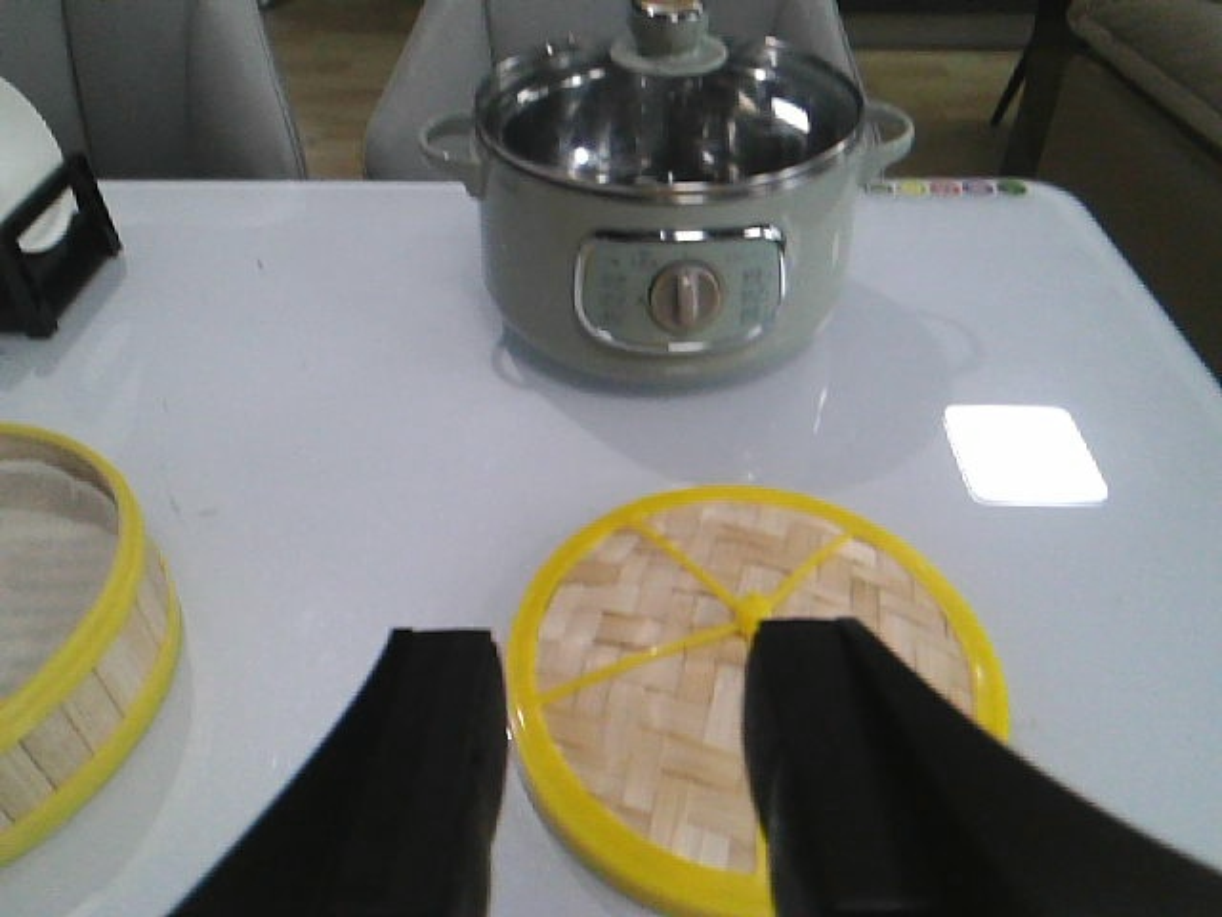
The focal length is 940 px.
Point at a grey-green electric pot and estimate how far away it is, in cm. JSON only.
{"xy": [600, 211], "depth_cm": 50.2}
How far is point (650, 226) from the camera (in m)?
0.50
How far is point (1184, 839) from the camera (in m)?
0.38
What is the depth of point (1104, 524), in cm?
50.7
